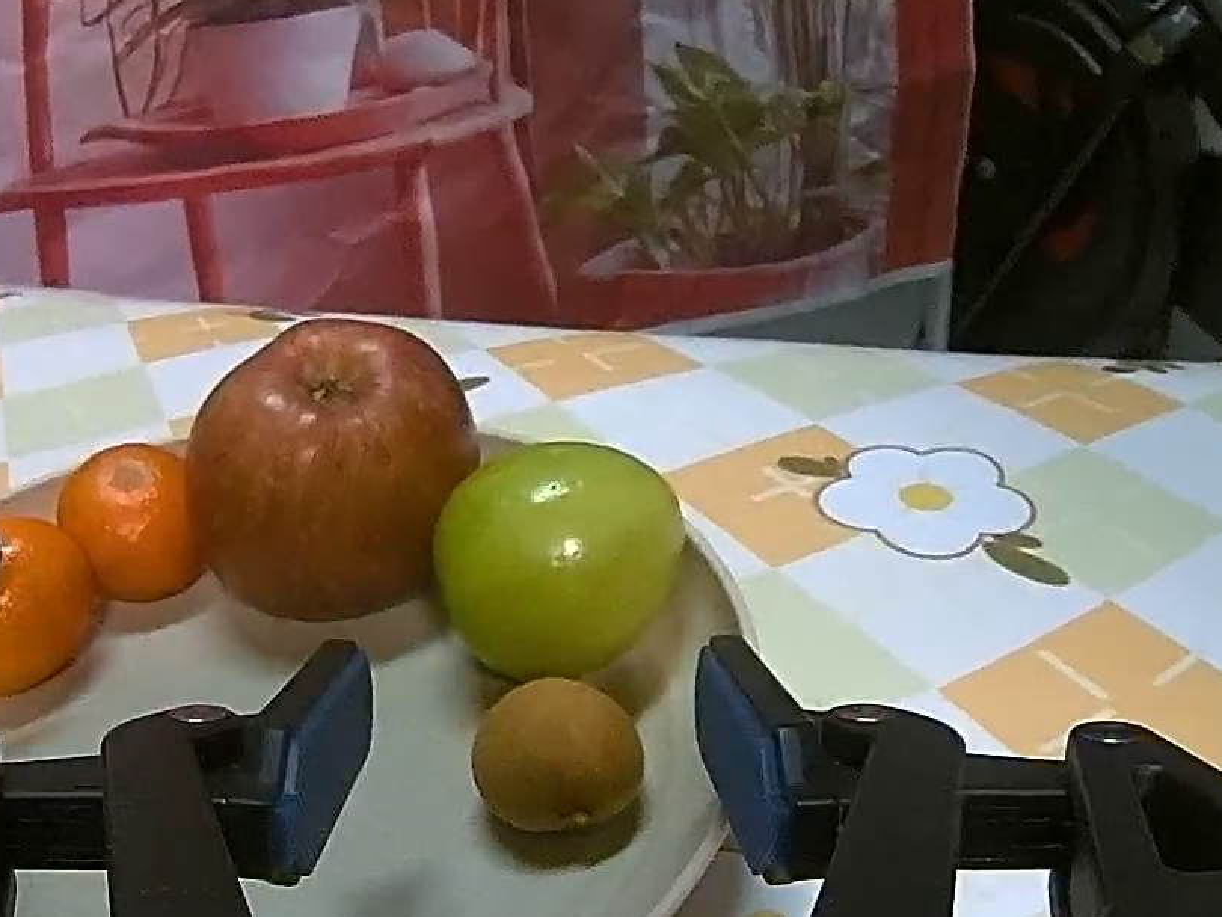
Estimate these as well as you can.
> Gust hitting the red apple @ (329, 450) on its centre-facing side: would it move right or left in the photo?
left
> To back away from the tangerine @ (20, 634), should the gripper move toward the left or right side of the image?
right
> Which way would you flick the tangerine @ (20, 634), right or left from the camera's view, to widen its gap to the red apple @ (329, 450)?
left
